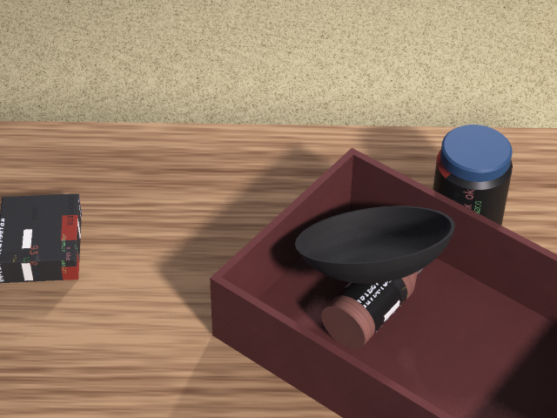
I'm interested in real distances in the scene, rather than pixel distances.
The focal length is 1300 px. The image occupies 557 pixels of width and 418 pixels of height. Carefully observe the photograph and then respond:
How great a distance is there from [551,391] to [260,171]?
35.9cm

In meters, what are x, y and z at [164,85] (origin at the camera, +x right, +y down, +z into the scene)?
(-0.209, -0.225, 2.379)

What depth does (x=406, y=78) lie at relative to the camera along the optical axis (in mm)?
2398

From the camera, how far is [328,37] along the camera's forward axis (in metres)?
2.483

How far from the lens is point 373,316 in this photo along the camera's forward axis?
3.577 feet

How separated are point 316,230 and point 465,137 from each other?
0.156 meters

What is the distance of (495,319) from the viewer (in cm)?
113.5

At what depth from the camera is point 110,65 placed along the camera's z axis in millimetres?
2418

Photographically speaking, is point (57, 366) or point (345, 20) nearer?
point (57, 366)

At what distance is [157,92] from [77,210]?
1.195 metres

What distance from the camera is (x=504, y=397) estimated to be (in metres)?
1.077

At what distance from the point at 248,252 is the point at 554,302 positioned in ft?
0.876

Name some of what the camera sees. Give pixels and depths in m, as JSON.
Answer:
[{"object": "jar", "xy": [475, 170], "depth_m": 1.120}, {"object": "box", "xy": [40, 238], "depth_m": 1.164}]

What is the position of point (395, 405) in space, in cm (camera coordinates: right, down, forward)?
(9.0, 15.1, 100.4)

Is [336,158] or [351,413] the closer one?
[351,413]

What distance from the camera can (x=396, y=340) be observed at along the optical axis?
1117mm

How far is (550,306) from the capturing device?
3.688 ft

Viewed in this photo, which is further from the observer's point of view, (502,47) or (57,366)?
(502,47)
